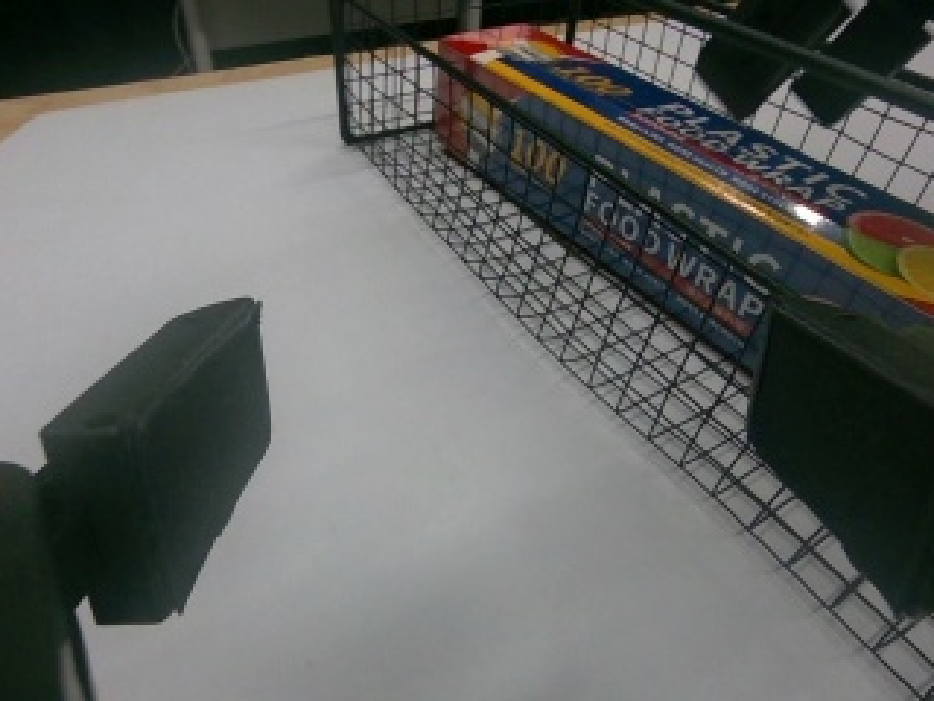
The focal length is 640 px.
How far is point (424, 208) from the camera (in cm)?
30.0
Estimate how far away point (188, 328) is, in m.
0.091
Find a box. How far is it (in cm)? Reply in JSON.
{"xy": [804, 229], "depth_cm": 19.2}
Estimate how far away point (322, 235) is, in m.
0.280
